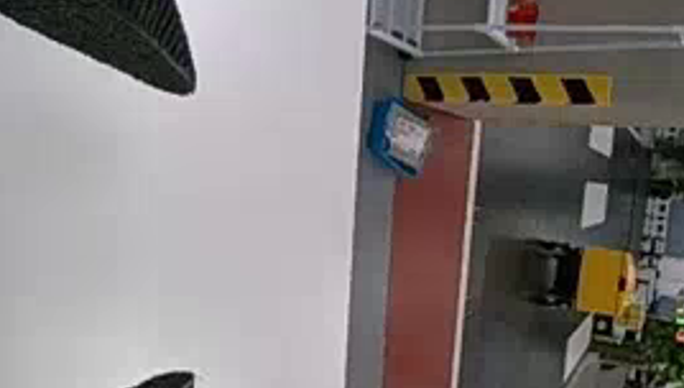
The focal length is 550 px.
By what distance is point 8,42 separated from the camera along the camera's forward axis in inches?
10.62

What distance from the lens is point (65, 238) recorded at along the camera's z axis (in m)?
0.297

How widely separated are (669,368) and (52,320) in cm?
930.0

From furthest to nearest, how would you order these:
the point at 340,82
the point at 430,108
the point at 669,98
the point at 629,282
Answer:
the point at 629,282, the point at 430,108, the point at 669,98, the point at 340,82

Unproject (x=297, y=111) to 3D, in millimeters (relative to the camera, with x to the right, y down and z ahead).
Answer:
(-32, -62, 433)

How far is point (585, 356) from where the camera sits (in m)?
7.389

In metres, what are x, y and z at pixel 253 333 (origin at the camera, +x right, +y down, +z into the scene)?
(-0.064, 0.103, 0.414)

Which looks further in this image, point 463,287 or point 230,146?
point 463,287

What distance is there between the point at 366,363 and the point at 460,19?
4.682 ft

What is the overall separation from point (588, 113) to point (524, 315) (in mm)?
2566

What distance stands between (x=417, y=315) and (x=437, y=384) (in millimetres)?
561

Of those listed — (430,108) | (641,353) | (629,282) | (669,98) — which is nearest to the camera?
(669,98)

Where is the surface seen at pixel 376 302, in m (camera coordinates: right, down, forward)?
(0.148, 0.454, 2.287)

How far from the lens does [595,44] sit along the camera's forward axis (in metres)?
1.729

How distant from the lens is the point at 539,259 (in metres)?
4.637

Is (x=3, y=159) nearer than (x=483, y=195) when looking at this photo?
Yes

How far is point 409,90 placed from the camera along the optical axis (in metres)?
2.253

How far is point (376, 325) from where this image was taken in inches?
90.89

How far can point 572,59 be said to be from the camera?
186.7cm

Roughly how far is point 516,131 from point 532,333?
193.5 cm

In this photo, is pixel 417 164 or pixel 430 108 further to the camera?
pixel 430 108

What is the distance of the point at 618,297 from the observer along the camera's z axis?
4.213m

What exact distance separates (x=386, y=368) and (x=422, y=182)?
0.873m
